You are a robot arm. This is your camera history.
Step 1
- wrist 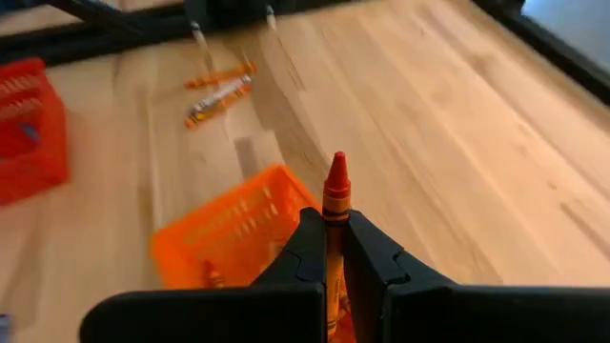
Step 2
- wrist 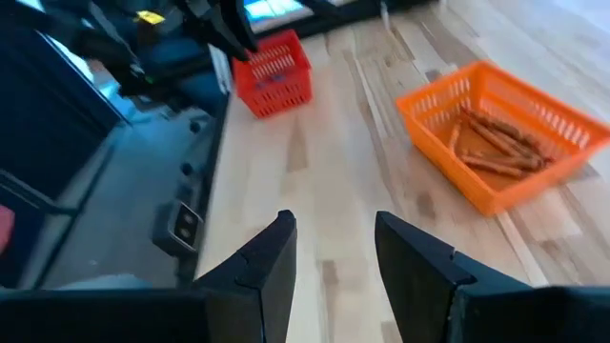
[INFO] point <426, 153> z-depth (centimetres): 33
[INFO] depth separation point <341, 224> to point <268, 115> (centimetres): 16
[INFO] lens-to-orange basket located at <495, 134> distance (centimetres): 33
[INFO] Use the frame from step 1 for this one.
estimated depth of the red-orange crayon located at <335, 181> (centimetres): 9
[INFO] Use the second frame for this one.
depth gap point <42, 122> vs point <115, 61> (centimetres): 126
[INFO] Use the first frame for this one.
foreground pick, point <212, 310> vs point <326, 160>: point <212, 310>
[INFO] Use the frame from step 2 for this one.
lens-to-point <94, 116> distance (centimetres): 224
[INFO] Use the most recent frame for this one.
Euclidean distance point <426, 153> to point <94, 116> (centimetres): 259
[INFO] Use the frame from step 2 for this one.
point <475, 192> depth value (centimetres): 26
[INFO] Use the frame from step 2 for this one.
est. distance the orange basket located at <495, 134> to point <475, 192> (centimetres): 11
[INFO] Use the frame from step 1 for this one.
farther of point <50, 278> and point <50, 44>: point <50, 44>
